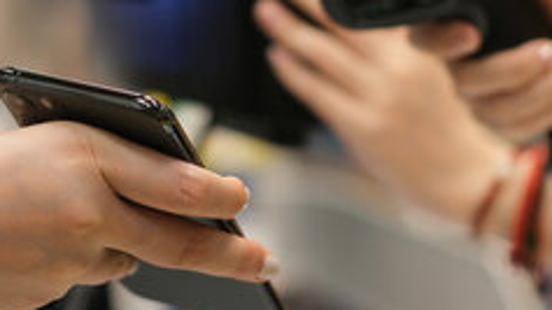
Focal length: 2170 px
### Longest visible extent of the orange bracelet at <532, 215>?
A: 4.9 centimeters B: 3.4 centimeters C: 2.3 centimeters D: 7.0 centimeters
D

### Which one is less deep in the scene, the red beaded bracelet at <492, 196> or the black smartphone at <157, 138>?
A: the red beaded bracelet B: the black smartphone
B

